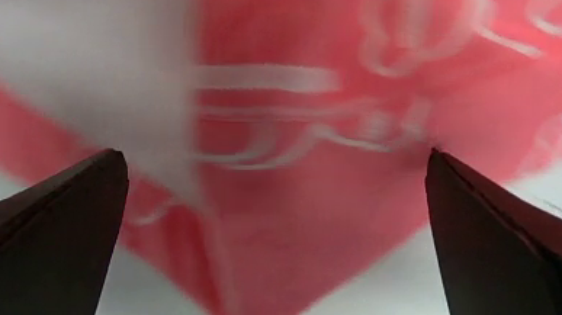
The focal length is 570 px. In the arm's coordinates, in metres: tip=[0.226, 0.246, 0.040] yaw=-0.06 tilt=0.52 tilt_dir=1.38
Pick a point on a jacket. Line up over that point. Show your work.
Jacket: pixel (416, 109)
Spot straight below the gripper: (273, 133)
Gap right in the picture ≈ 0.043 m
Gap up in the picture ≈ 0.006 m
Picture right, in the arm's axes = (cos(yaw), sin(yaw)) = (cos(-0.06), sin(-0.06)) = (0.998, -0.060)
Picture up, in the arm's axes = (-sin(yaw), cos(yaw)) = (0.060, 0.998)
Move = gap right · picture right + gap up · picture up = 0.043 · (0.998, -0.060) + 0.006 · (0.060, 0.998) = (0.043, 0.003) m
Goal = tip + move = (0.226, 0.246) + (0.043, 0.003) = (0.269, 0.249) m
Length of the move = √(0.043² + 0.003²) = 0.043 m
Lined up already (within 0.02 m)? 0.043 ≥ 0.02, so no
